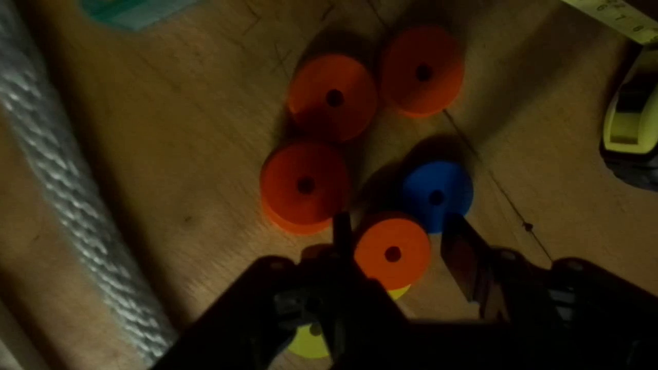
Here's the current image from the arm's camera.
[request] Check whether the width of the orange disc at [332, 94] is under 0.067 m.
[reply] yes
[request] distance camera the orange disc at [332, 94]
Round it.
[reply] 15 cm
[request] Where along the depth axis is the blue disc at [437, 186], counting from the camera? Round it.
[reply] 17 cm
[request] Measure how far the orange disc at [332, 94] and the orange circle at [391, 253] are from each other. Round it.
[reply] 7 cm
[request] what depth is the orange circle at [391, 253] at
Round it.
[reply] 17 cm
